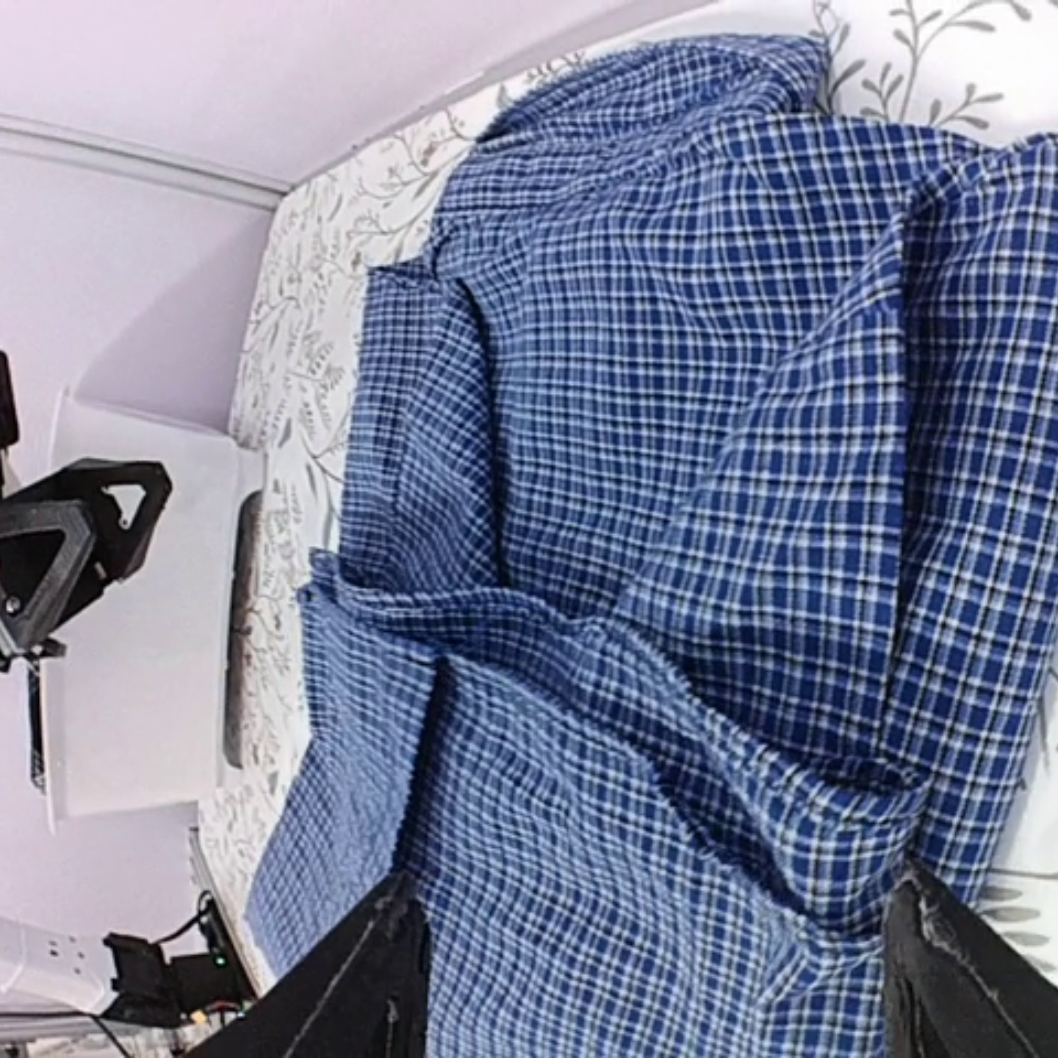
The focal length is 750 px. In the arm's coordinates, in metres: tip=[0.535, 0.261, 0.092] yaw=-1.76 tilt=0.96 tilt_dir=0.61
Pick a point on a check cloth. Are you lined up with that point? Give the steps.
Check cloth: pixel (679, 616)
Going straight down, the gripper lands at: (814, 849)
Gap right in the picture ~ -0.043 m
Gap up in the picture ~ 0.044 m
Picture right, in the arm's axes = (cos(yaw), sin(yaw)) = (cos(-1.76), sin(-1.76)) = (-0.188, -0.982)
Picture up, in the arm's axes = (-sin(yaw), cos(yaw)) = (0.982, -0.188)
Move = gap right * picture right + gap up * picture up = -0.043 * (-0.188, -0.982) + 0.044 * (0.982, -0.188) = (0.051, 0.034) m
Target = tip + move = (0.535, 0.261) + (0.051, 0.034) = (0.586, 0.295) m
Distance to move = sqrt(0.051**2 + 0.034**2) = 0.061 m
Lined up (within 0.02 m)? 0.061 >= 0.02, so no
